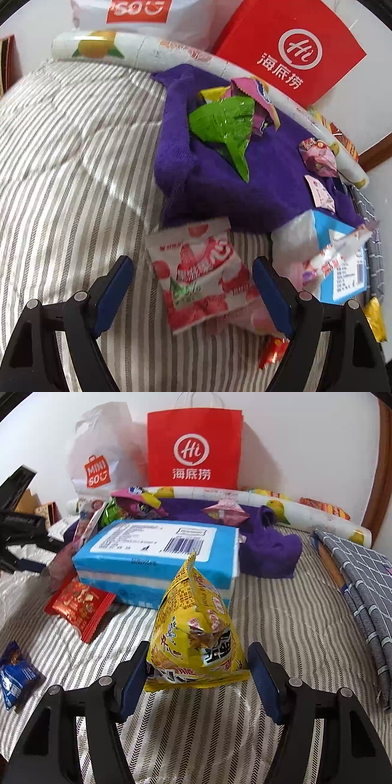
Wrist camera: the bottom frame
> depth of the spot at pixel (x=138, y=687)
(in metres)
0.082 m
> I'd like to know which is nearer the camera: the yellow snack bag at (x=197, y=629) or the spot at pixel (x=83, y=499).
The yellow snack bag at (x=197, y=629)
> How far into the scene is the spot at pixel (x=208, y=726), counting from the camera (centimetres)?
9.7 cm
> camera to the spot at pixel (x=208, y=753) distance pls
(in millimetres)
83 mm
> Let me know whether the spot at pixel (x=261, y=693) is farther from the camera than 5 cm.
Yes
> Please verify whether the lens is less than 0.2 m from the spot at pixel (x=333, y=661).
Yes
